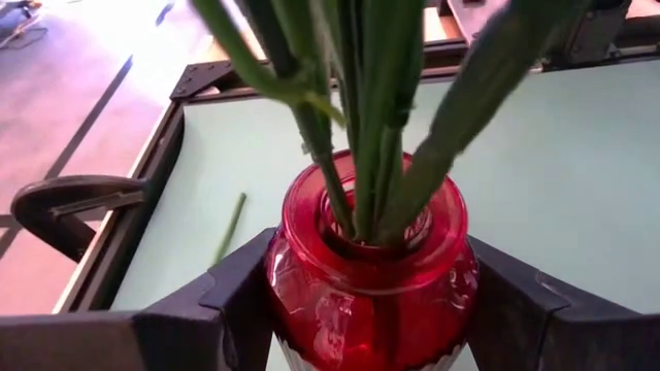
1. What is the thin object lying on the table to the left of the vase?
It is a loose piece of green stem.
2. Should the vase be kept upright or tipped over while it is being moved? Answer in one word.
Upright.
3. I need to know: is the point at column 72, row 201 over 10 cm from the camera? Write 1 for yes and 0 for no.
1
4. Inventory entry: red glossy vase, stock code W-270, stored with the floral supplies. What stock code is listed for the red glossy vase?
The stock code listed is W-270.
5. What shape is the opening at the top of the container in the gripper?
The opening is round.
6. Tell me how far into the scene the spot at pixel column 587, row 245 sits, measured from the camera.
19.8 cm.
